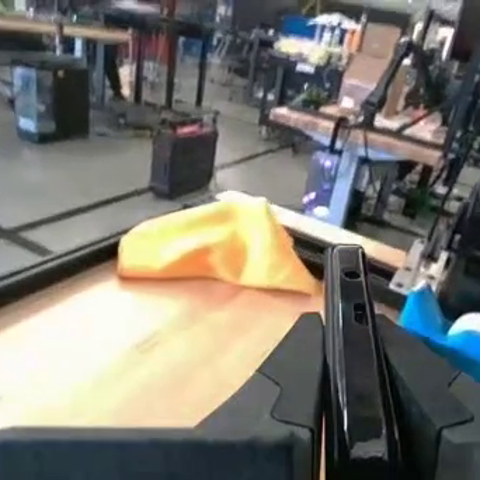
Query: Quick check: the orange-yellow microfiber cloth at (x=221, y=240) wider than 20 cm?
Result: no
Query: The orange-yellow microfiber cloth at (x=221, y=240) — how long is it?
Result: 18.2 cm
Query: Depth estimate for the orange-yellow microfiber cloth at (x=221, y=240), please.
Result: 50.5 cm
